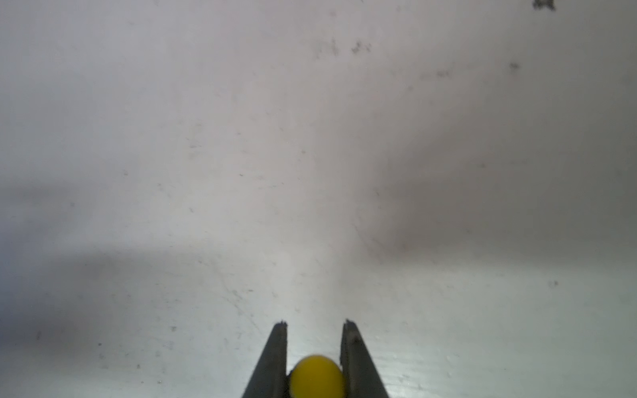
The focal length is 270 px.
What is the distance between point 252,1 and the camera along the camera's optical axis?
0.182 metres

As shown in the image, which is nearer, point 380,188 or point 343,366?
point 343,366

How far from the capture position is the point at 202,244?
0.614 feet

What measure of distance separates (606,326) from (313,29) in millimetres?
215

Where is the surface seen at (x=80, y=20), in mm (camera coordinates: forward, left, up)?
(225, 211, 148)

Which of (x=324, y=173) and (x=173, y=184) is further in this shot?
(x=173, y=184)

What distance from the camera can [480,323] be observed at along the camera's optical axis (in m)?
0.144

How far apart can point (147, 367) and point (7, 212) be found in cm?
19.5

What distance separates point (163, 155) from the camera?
0.198m

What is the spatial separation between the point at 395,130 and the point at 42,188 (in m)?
0.296

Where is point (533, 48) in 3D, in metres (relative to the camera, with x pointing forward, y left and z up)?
(0.139, -0.114, 0.075)

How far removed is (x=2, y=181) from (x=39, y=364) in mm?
157

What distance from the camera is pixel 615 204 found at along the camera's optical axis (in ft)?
0.427

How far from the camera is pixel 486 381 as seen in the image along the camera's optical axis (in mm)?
143

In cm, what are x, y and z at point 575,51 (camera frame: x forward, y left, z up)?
(13.5, -13.2, 7.1)

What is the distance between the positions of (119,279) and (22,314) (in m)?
0.110

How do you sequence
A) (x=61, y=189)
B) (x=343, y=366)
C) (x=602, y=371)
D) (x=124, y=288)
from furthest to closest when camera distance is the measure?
(x=61, y=189)
(x=124, y=288)
(x=602, y=371)
(x=343, y=366)

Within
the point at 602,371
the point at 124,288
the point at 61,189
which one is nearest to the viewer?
the point at 602,371

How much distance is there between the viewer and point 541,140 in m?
0.138

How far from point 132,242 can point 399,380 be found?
0.661 ft

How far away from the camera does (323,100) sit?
16.8cm

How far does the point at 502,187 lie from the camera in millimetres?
142

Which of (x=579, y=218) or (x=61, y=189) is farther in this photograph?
(x=61, y=189)
